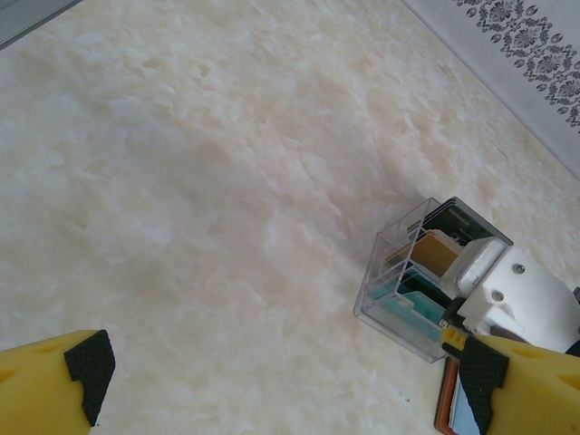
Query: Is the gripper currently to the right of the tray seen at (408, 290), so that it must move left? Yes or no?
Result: No
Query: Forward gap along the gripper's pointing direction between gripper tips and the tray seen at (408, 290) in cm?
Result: 18.6 cm
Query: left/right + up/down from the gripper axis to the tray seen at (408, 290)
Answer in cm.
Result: Right by 10.7 cm; down by 12.1 cm
